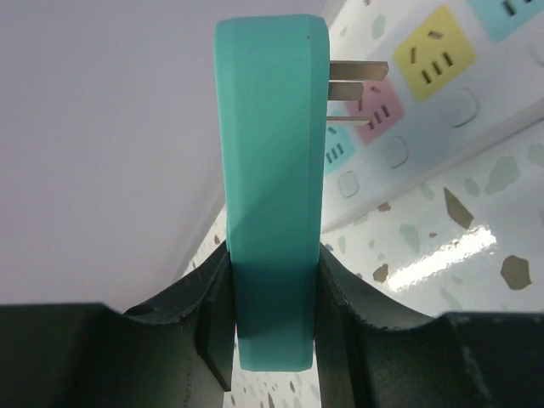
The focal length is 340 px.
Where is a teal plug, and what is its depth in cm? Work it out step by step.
Location: (272, 170)
Opposite edges: (225, 192), (321, 192)
Size in pixels = 321 − 225 = 96 px
Real size ≈ 3.0 cm
Distance = focal length × real size / size in pixels = 340 × 3.0 / 96 = 10.6 cm
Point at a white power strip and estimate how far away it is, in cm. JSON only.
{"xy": [443, 93], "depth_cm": 16.4}
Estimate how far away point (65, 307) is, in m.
0.03
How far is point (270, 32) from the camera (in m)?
0.09
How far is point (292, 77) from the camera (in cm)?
9.0
